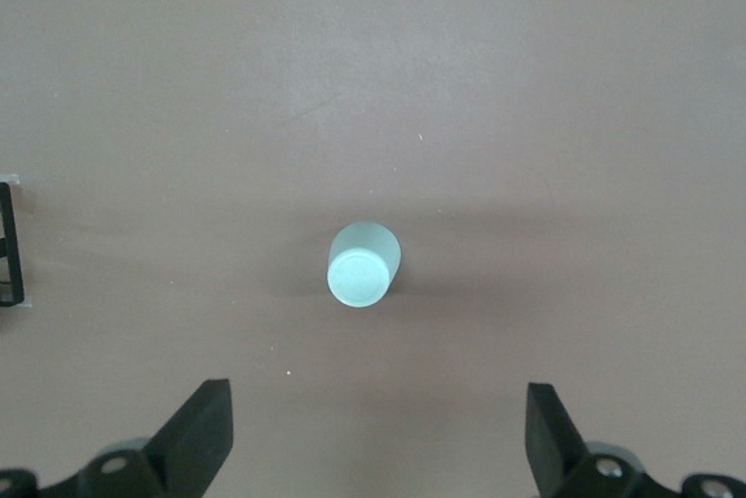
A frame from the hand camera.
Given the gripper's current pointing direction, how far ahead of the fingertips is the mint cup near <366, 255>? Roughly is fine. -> 28 centimeters or so.
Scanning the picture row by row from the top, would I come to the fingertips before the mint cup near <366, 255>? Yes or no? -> No.
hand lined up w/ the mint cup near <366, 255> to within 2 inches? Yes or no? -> Yes
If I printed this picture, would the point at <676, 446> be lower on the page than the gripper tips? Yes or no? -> Yes.
